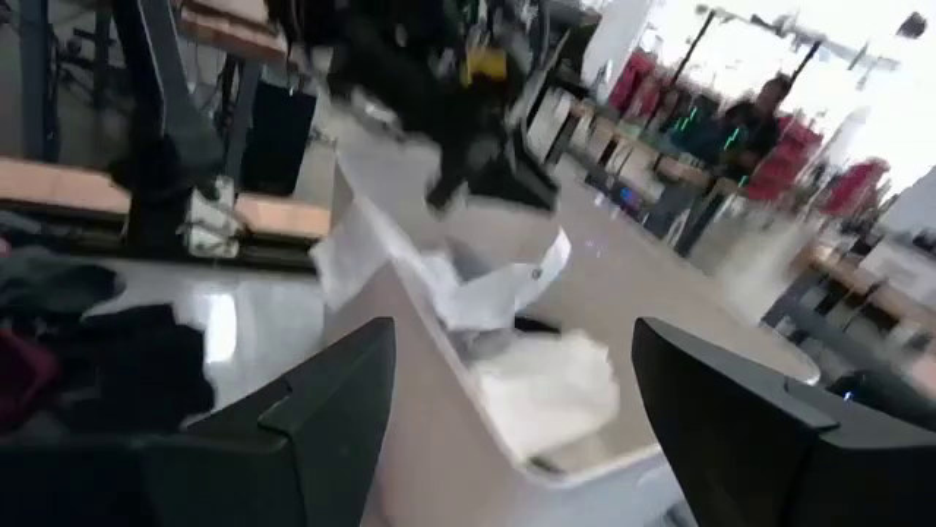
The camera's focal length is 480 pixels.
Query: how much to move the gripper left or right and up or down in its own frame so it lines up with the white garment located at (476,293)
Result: Move 0.4 cm left and 10.5 cm down.
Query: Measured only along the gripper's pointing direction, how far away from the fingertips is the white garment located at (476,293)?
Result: Around 25.8 cm forward.
